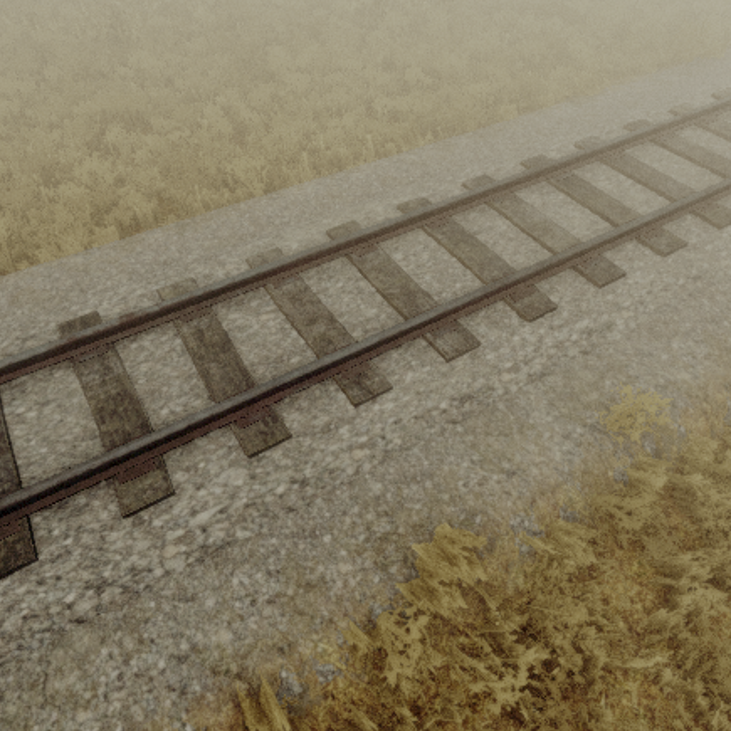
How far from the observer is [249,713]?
3307 millimetres

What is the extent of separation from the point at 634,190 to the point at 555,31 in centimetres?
619

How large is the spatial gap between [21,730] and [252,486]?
218 centimetres

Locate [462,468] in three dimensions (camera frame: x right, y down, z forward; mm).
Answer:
(865, 918, 4814)

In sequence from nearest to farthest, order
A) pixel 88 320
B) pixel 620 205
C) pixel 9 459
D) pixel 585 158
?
pixel 9 459 → pixel 88 320 → pixel 620 205 → pixel 585 158

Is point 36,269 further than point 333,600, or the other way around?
point 36,269

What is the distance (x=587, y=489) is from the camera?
4885mm

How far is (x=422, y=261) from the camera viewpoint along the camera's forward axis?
646cm

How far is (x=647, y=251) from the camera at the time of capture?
6653 mm

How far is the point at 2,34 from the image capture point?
11310 mm

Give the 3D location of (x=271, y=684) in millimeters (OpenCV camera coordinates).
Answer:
(-676, 2284, 3794)

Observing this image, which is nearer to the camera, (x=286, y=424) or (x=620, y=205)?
(x=286, y=424)

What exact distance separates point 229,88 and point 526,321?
776cm

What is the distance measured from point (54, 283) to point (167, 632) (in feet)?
14.5

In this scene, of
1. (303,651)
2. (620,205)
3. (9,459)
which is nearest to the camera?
(303,651)

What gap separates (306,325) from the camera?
5.64 metres

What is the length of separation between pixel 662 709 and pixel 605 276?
13.9ft

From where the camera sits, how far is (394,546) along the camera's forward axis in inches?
171

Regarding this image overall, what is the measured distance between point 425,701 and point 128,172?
327 inches

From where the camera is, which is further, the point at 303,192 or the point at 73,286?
the point at 303,192

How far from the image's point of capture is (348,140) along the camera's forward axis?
904cm

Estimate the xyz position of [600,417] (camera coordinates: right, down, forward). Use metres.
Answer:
(2.16, 0.48, 5.02)

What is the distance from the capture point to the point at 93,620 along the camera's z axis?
3897 millimetres
